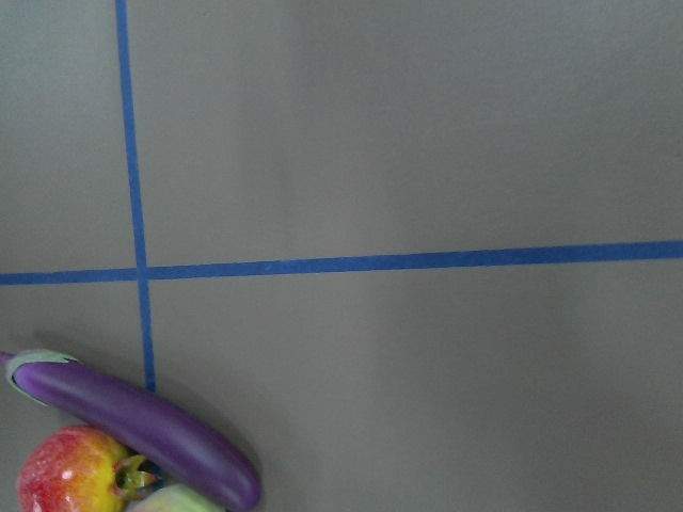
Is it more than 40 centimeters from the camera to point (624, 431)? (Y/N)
N.

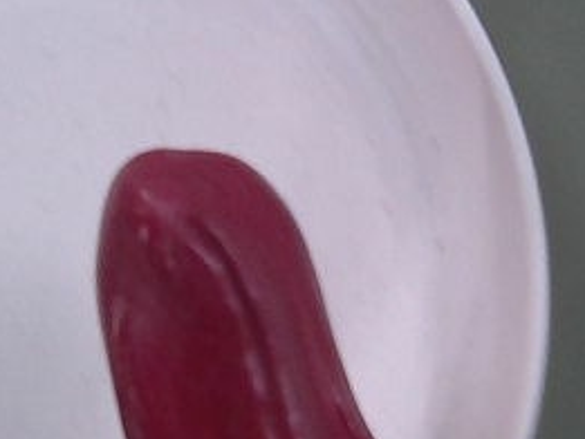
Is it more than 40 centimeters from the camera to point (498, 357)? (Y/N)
N.

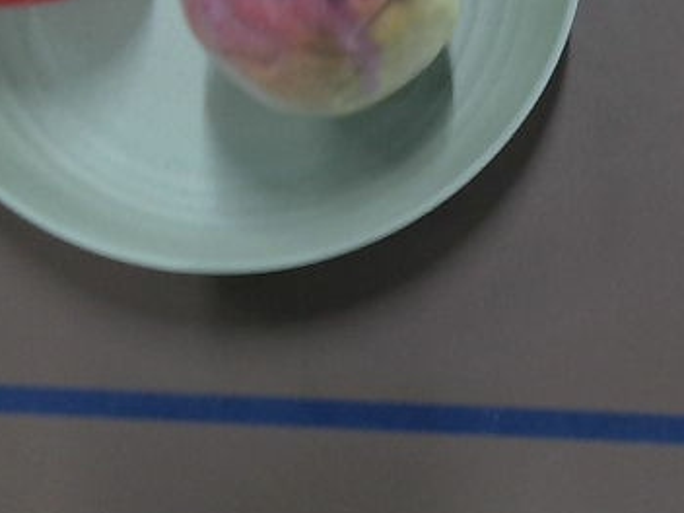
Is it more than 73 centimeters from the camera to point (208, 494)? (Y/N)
N.

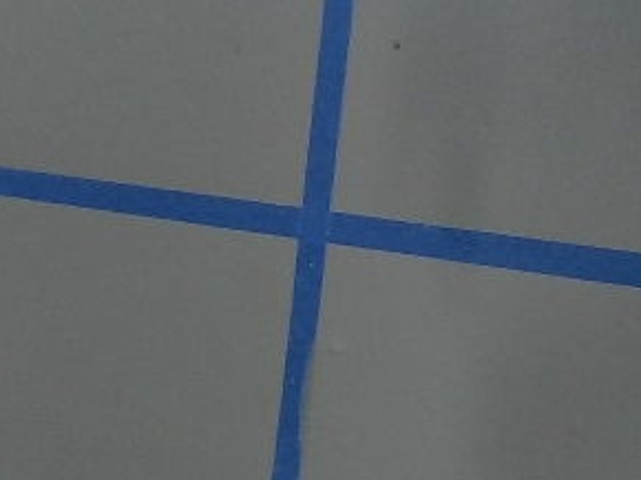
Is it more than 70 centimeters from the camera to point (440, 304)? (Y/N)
N.

